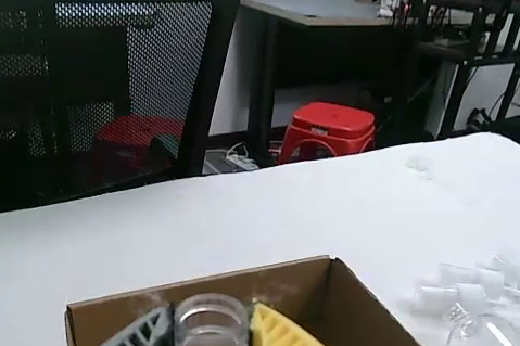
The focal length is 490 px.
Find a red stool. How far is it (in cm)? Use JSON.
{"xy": [338, 128], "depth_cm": 185.9}
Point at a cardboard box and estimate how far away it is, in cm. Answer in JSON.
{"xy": [316, 291], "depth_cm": 29.2}
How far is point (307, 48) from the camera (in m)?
2.509
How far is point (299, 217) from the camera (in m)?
0.465
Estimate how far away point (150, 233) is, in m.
0.428
